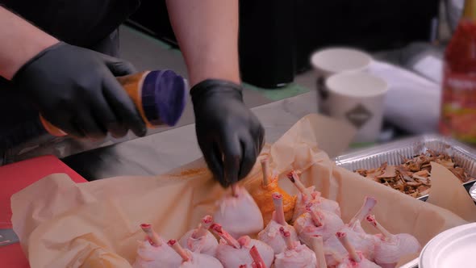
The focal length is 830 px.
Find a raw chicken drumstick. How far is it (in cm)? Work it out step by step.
Pixel: (266, 194)
Edges: (261, 160), (286, 220)
Size in the image = sqrt((286 - 261)^2 + (220 - 160)^2) = 65 px
Physical size: about 10.1 cm
Depth = focal length * physical size / size in the image = 830 * 10.1 / 65 = 129.0 cm
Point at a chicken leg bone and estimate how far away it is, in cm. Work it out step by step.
Pixel: (278, 208)
Edges: (276, 192), (281, 224)
Size in the image = sqrt((281 - 276)^2 + (224 - 192)^2) = 32 px
Physical size: about 4.7 cm
Depth = focal length * physical size / size in the image = 830 * 4.7 / 32 = 121.9 cm
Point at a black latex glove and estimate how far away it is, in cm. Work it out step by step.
Pixel: (80, 91)
Edges: (25, 64), (144, 125)
Size in the image = sqrt((144 - 25)^2 + (125 - 64)^2) = 134 px
Physical size: about 17.3 cm
Depth = focal length * physical size / size in the image = 830 * 17.3 / 134 = 107.2 cm
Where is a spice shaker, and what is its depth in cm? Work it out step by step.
Pixel: (149, 98)
Edges: (43, 125), (185, 90)
Size in the image = sqrt((185 - 43)^2 + (125 - 90)^2) = 146 px
Physical size: about 18.2 cm
Depth = focal length * physical size / size in the image = 830 * 18.2 / 146 = 103.5 cm
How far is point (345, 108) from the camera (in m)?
0.66
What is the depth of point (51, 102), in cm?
106.8
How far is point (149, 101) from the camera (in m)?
1.03
